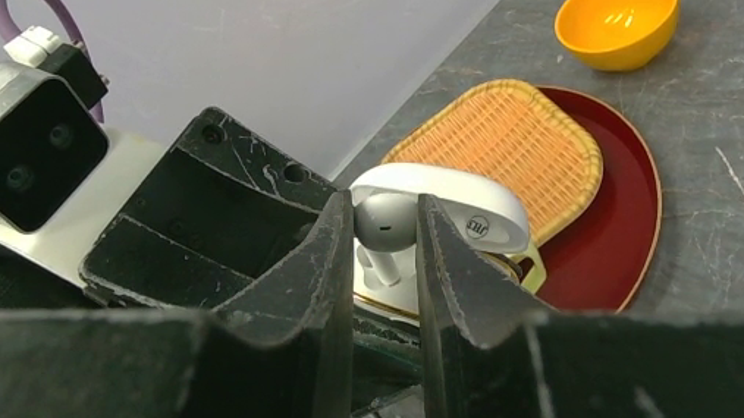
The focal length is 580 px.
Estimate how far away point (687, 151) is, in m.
0.462
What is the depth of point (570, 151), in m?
0.490
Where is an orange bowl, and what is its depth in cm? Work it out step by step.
Pixel: (615, 24)
Opposite edges: (555, 19), (677, 19)
Span in the image = 677 - 555 = 122 px
Physical span ≈ 11.1 cm
Distance = focal length · physical span / span in the image = 580 · 11.1 / 122 = 52.8 cm
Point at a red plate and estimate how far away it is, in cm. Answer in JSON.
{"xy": [599, 258], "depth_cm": 43.9}
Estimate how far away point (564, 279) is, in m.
0.445
